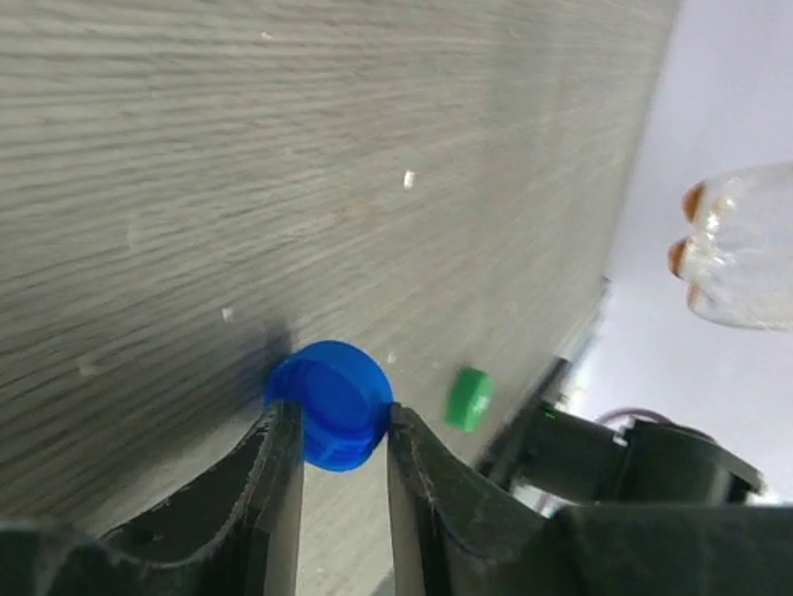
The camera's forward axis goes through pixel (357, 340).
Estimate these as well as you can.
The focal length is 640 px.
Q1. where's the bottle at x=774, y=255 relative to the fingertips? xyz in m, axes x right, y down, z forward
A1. (0.161, -0.050, 0.089)

